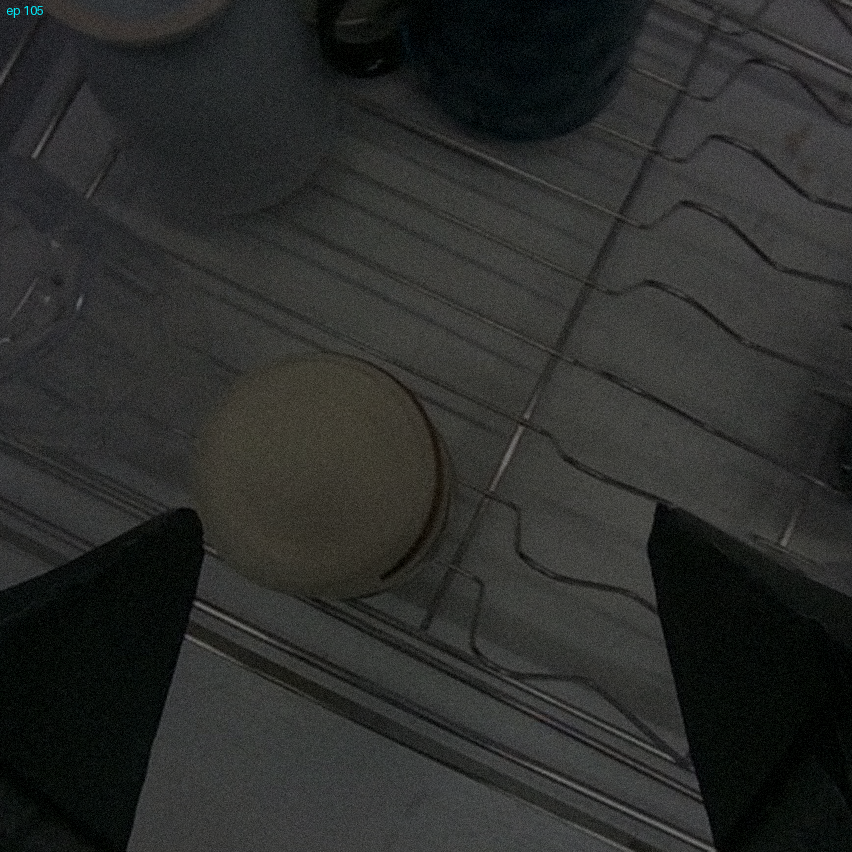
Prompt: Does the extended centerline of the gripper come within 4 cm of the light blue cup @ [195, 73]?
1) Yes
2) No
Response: 2

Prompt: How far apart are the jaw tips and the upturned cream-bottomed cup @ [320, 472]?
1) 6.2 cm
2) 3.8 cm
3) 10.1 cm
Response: 1

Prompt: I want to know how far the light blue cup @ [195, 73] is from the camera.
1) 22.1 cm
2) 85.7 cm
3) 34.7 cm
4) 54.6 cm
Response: 1

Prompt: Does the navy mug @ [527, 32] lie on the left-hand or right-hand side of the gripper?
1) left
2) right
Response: 2

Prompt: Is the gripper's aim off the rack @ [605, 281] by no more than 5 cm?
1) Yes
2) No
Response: 2

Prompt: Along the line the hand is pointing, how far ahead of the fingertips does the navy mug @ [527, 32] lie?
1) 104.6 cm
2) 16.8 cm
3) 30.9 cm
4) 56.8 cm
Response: 2

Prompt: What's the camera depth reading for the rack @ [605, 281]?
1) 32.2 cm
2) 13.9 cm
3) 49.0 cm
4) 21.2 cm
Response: 1

